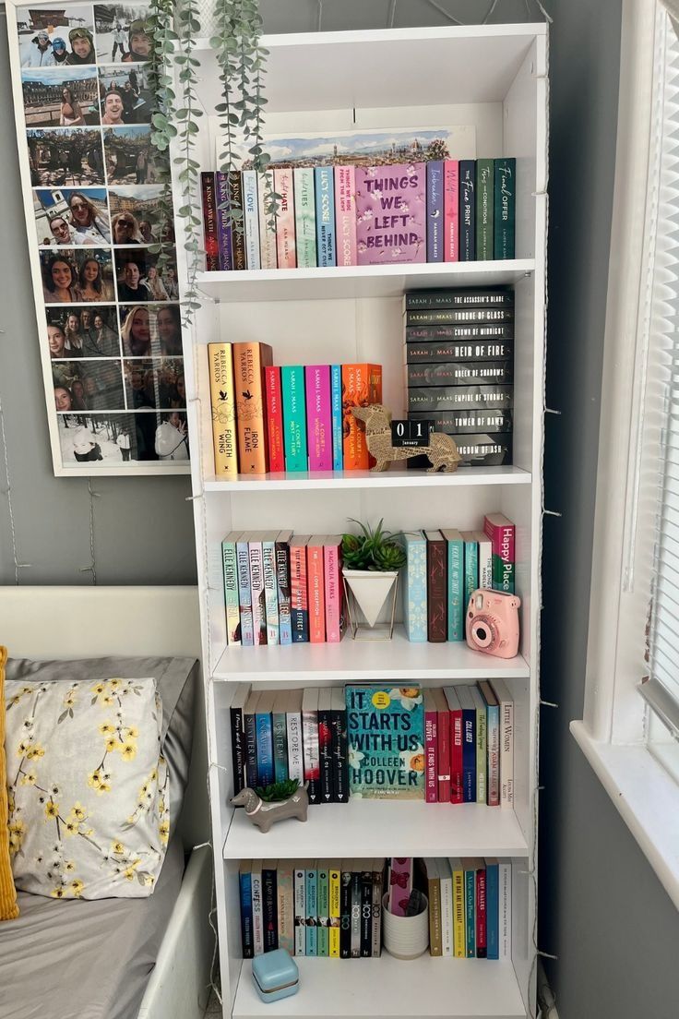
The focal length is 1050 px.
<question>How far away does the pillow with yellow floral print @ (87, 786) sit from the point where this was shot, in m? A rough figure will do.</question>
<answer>1.85</answer>
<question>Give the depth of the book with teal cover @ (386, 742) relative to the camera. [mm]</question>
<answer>2075</answer>
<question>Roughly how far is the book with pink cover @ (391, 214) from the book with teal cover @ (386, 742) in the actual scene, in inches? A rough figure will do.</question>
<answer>40</answer>
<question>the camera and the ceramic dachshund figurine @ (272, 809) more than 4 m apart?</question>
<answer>no</answer>
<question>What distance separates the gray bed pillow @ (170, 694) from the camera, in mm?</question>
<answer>2056</answer>
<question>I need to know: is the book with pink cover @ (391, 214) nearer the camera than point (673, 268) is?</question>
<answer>no</answer>
